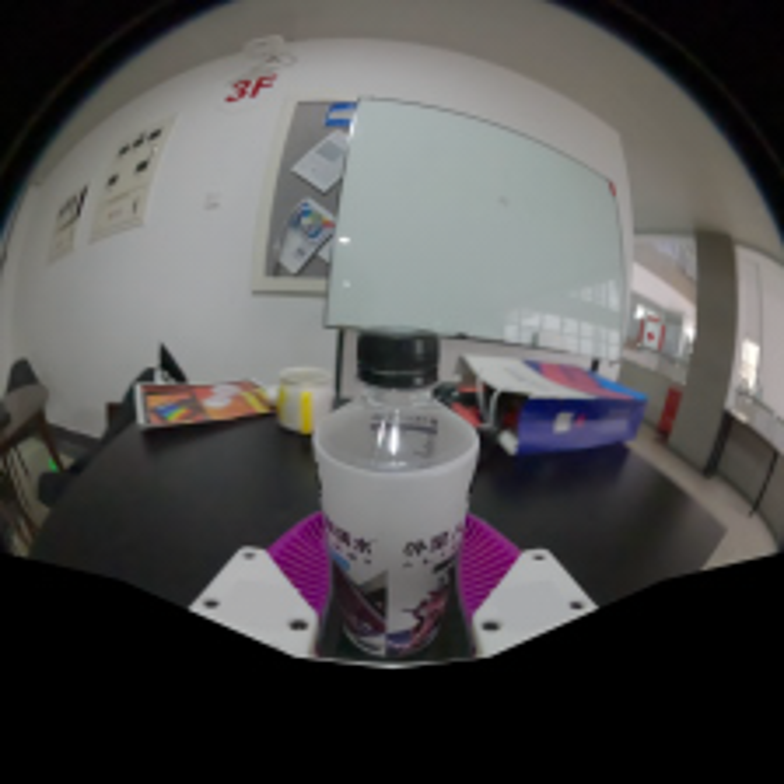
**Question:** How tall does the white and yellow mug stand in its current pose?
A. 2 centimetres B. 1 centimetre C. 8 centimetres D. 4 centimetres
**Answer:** C

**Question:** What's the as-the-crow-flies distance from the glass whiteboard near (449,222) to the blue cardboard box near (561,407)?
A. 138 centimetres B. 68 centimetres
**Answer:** B

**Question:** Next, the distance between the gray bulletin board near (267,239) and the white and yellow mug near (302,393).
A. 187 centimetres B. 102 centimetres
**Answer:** B

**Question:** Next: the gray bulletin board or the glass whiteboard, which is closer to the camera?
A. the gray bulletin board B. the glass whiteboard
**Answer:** B

